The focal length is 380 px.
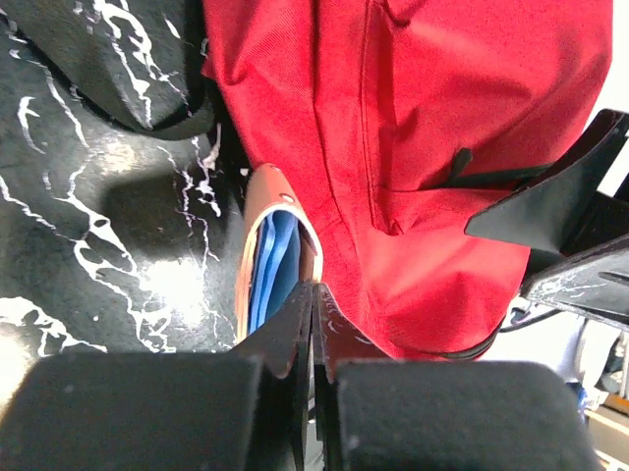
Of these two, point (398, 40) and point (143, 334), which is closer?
point (398, 40)

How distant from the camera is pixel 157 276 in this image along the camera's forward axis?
9.62 inches

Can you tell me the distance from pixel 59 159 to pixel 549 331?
2.651 feet

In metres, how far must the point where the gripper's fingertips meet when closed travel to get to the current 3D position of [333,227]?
0.146

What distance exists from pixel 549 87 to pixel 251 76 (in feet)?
0.643

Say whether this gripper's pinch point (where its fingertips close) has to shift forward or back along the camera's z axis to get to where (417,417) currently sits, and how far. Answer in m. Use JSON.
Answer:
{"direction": "back", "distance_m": 0.110}

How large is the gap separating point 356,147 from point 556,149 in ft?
0.499

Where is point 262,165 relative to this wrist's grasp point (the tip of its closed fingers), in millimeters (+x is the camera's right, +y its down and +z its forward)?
(-30, -64, 81)

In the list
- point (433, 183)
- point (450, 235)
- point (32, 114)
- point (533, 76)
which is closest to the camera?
point (32, 114)

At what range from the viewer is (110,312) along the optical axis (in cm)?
23.0

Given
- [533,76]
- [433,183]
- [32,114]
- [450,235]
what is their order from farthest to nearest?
[450,235]
[433,183]
[533,76]
[32,114]

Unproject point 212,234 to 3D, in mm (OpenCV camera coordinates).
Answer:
(-71, -3, 263)

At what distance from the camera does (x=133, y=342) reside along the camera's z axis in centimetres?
24.2

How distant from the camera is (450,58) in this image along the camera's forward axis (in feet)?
0.701

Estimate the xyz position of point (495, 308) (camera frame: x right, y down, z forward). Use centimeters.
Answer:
(19.6, 7.6, 41.5)

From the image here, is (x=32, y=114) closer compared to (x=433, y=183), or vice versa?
(x=32, y=114)

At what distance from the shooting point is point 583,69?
0.845ft

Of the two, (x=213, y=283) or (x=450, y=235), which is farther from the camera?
(x=450, y=235)

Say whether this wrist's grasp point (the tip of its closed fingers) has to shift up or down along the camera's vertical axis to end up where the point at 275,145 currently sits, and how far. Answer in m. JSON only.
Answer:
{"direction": "up", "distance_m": 0.078}

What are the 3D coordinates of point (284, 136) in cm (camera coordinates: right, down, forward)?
(-2.0, -6.5, 24.3)

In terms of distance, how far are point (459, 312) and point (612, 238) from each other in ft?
0.572

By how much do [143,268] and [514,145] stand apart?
0.271 metres

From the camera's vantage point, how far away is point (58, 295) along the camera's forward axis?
0.212 m

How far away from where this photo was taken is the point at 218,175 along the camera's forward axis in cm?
25.8

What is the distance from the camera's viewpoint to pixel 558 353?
30.64 inches

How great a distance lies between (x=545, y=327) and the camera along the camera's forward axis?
702mm

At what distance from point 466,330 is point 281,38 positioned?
0.316 meters
